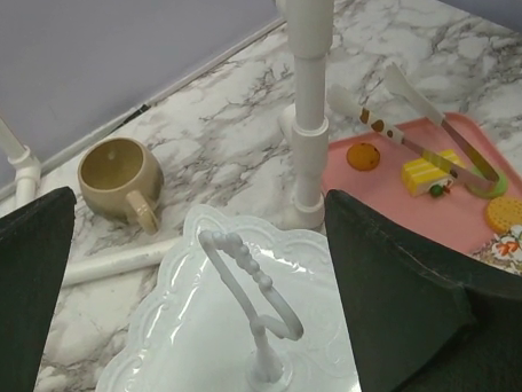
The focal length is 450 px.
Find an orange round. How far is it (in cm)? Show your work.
Pixel: (364, 157)
Opposite edges: (347, 157), (379, 157)
Apparent span = 379 − 347 = 32 px
Physical span ≈ 4.0 cm
Distance from the camera = focal length × physical span ÷ apparent span = 450 × 4.0 ÷ 32 = 56.2 cm
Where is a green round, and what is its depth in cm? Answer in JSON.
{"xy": [501, 186], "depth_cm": 51.8}
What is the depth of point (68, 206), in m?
0.14
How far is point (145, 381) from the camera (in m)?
0.22
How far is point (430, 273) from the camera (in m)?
0.08
